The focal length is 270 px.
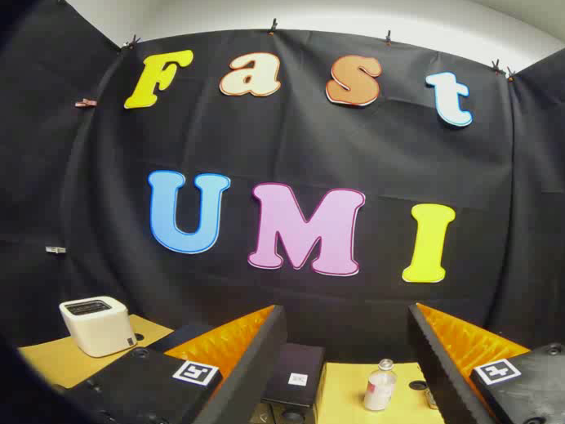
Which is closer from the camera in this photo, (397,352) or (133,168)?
(397,352)

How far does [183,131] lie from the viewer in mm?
917

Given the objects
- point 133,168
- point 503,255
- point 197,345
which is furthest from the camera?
point 133,168

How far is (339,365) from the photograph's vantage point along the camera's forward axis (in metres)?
0.70

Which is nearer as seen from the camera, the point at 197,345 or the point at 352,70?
the point at 197,345

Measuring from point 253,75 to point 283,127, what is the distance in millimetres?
297

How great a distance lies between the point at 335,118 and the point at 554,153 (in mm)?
831

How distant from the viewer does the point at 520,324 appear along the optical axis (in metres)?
0.59

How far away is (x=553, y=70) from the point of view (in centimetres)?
46.1

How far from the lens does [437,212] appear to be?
30.68 inches

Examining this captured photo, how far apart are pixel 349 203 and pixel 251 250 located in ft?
1.16

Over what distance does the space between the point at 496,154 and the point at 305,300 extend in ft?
3.08

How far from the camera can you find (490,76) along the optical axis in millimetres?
782

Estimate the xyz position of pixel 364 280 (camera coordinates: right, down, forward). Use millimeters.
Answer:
(250, 254, 796)

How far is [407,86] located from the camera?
82.5 centimetres

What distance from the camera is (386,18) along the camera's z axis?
89.7 cm

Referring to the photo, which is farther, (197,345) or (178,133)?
(178,133)

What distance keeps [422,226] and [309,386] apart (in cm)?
65.7

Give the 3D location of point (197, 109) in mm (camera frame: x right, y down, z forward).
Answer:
(-345, -428, 917)

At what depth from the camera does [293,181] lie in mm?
849

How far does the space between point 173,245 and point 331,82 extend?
87.2 cm

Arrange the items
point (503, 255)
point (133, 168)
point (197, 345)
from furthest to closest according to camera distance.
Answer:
1. point (133, 168)
2. point (503, 255)
3. point (197, 345)

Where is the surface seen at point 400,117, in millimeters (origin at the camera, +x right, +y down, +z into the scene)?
(401, -386, 819)
